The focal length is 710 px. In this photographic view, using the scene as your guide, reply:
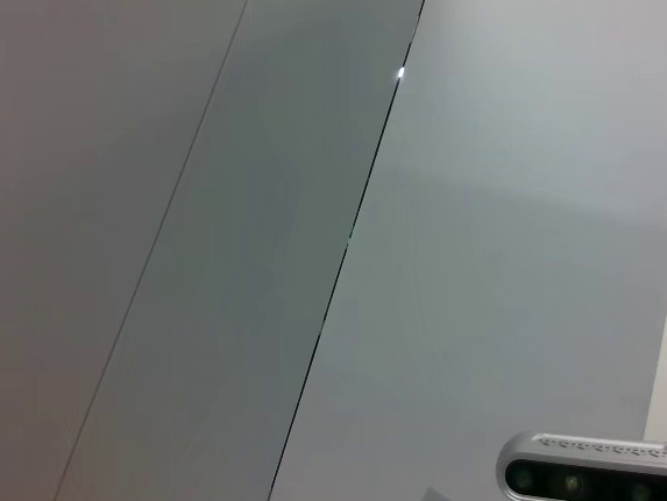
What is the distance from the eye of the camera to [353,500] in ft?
2.790

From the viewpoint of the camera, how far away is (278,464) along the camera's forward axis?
0.885 metres

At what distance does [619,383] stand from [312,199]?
1.337ft

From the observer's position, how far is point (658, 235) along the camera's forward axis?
0.863 m

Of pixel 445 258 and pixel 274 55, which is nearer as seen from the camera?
pixel 274 55

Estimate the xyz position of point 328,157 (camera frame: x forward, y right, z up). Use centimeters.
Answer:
(85.0, -0.6, 11.1)

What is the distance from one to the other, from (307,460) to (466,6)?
2.163 feet

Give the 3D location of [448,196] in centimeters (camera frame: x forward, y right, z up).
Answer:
(93.7, 15.1, 7.1)

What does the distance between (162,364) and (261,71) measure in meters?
0.287

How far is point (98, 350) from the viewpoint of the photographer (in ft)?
1.757

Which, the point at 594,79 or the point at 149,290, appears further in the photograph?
the point at 594,79

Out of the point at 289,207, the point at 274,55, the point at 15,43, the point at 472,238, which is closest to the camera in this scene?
the point at 15,43

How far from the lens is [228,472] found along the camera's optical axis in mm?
768

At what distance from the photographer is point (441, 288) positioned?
2.962 ft

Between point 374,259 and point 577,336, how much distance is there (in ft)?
0.868

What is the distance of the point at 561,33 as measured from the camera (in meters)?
0.967

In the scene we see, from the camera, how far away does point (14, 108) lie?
1.397 feet

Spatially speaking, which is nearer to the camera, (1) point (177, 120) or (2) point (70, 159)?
(2) point (70, 159)

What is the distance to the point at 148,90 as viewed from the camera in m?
0.533

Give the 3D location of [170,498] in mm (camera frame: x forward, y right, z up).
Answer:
(669, -153, -233)

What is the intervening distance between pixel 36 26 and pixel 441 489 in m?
0.651

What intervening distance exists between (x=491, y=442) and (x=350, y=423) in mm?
168

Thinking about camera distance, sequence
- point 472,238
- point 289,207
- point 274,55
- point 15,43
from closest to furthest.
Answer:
point 15,43 < point 274,55 < point 289,207 < point 472,238
